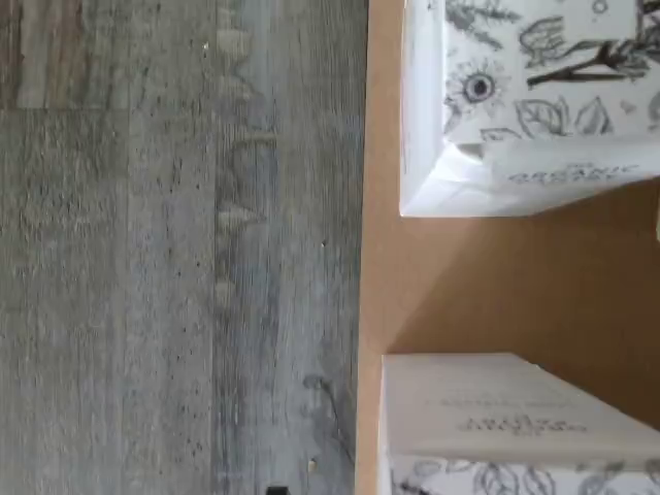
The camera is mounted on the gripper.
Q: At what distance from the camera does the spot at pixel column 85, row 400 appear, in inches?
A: 15.3 in
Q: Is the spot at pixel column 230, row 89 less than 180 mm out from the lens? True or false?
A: false
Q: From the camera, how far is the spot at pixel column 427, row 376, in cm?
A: 23.5 cm
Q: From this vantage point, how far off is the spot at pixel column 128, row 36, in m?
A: 0.394 m
